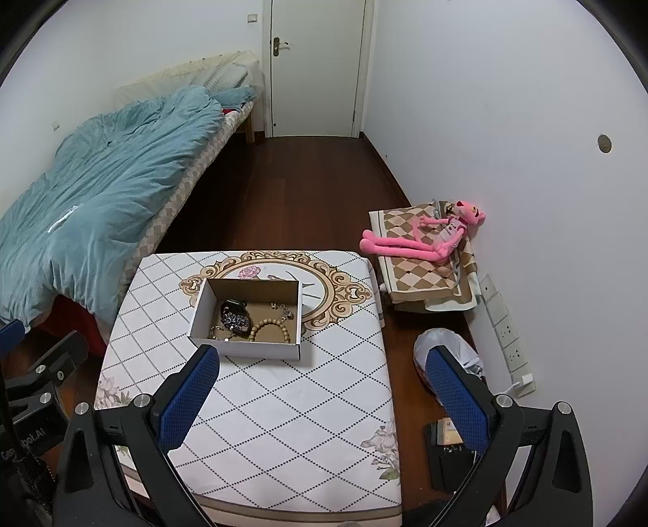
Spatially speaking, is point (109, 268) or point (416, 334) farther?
point (416, 334)

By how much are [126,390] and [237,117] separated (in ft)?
5.371

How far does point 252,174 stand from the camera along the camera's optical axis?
1653 millimetres

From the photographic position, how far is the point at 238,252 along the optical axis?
555mm

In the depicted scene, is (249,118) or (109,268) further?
(249,118)

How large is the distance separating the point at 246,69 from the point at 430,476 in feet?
8.862

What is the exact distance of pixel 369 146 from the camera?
6.596 feet

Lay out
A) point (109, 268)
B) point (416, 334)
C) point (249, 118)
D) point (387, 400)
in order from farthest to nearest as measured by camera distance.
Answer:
1. point (249, 118)
2. point (416, 334)
3. point (109, 268)
4. point (387, 400)

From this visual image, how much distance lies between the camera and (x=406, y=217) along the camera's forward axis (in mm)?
1003

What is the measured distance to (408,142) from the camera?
50.11 inches

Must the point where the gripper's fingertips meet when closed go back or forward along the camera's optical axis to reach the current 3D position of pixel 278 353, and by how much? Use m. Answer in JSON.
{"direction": "forward", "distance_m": 0.253}

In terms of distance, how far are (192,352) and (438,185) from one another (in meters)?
1.159

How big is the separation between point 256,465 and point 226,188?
5.285 ft

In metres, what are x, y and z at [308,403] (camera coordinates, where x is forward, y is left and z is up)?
(0.360, 0.022, -0.202)

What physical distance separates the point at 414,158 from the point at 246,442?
1.446m

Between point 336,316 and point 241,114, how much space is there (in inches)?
64.41

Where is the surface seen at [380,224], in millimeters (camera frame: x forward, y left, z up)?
(999, -242, 210)

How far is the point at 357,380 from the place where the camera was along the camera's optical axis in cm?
38.7

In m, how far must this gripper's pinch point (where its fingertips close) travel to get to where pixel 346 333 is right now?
0.324

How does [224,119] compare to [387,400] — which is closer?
[387,400]

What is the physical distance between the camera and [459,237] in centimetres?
76.7

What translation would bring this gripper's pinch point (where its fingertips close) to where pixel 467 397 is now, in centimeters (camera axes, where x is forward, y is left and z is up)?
(-5.8, -5.1, -0.7)

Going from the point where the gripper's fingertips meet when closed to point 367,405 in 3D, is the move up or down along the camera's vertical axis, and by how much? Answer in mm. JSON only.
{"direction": "down", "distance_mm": 173}

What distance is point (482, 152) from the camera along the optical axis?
0.679 meters

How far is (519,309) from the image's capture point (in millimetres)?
584

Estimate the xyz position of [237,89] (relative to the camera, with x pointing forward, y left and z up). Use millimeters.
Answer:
(1459, 653, 1439)

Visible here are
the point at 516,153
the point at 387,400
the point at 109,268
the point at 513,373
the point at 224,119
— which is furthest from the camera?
the point at 224,119
